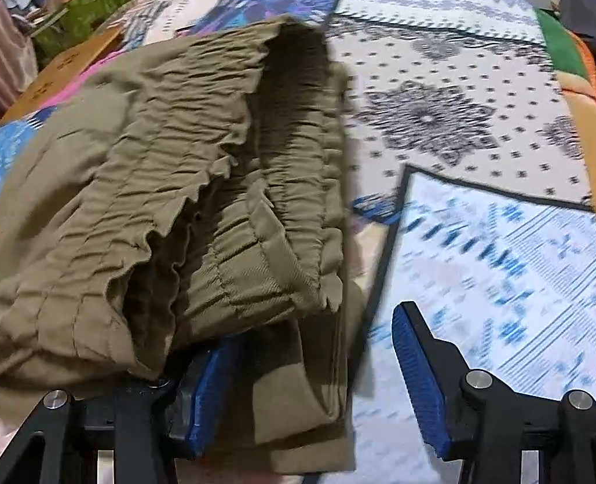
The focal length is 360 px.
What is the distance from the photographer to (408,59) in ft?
0.94

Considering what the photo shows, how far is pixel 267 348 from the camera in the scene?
0.380 feet

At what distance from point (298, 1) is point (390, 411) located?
39.7 centimetres

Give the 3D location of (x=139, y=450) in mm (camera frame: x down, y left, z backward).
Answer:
(40, 31, -56)

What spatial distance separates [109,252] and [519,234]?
7.51 inches

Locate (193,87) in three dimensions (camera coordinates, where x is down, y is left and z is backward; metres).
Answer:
(-0.061, 0.042, -0.129)

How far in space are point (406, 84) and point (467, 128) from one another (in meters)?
0.07

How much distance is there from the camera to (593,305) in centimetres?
12.9

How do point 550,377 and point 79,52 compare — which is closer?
point 550,377

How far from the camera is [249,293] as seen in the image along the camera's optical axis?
0.09 metres

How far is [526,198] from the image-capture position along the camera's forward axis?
183 mm

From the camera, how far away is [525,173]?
19.4cm

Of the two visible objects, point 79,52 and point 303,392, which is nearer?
point 303,392

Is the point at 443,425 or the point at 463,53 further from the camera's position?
the point at 463,53

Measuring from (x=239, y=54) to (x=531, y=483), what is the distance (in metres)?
0.21

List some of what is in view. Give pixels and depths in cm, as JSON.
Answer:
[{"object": "pants", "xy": [164, 200], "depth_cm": 10.0}, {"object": "bedspread", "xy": [488, 246], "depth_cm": 16.7}]

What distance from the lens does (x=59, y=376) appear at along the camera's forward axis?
0.280ft

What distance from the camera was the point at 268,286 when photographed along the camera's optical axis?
0.301ft
